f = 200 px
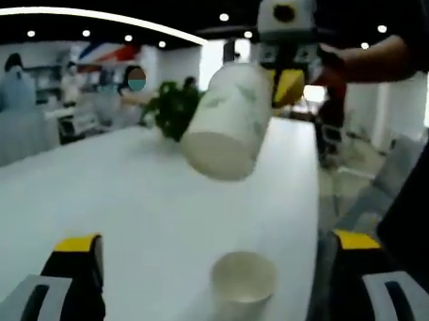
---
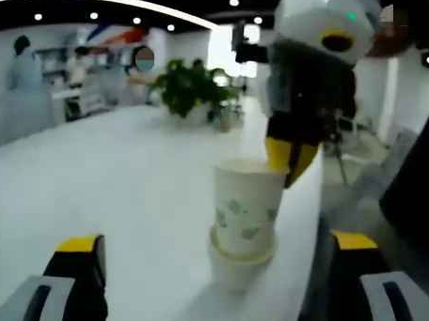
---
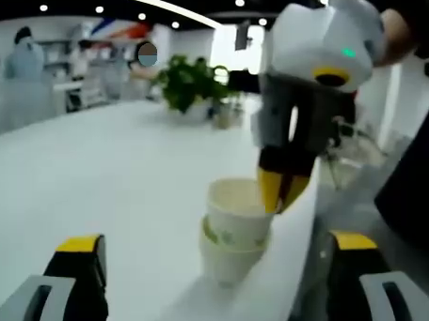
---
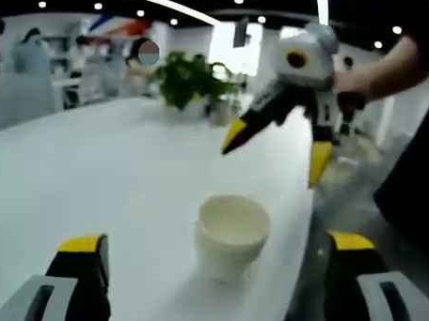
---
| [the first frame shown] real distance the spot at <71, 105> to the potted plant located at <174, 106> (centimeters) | 449.0 |
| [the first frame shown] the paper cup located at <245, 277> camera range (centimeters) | 18.8 |
